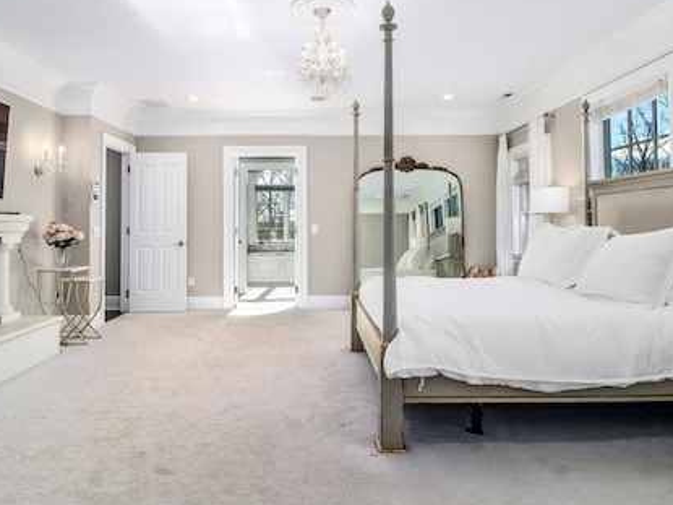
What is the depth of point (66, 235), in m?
4.484
